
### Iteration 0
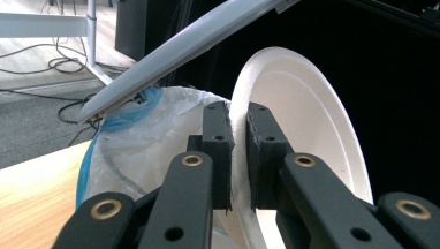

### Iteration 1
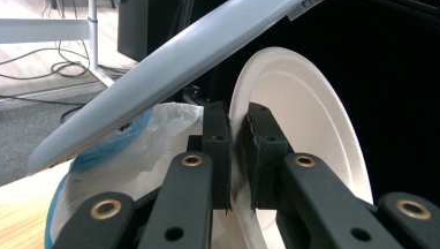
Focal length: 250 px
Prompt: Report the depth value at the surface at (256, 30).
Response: approx. 0.071 metres

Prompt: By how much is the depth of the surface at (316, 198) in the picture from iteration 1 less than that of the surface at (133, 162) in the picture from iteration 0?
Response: 0.169 metres

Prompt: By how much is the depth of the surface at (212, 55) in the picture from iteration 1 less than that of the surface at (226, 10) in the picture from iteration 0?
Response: 0.042 metres

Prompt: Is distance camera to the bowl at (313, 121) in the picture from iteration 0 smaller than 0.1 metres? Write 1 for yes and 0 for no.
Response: 0

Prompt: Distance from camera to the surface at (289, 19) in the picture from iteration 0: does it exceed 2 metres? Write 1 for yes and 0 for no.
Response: 0

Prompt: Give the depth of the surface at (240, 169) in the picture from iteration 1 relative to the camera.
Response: approx. 0.097 metres

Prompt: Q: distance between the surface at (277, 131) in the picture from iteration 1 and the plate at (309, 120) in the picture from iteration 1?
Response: approx. 0.131 metres

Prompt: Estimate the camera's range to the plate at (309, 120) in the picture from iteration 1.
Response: approx. 0.210 metres

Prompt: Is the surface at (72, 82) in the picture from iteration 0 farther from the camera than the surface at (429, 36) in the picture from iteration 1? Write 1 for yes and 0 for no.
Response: 1

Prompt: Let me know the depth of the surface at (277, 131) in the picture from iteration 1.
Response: approx. 0.090 metres

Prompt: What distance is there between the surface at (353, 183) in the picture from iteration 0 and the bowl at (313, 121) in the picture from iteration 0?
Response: approx. 0.060 metres

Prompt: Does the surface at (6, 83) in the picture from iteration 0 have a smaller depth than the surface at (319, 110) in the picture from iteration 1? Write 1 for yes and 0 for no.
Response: 0

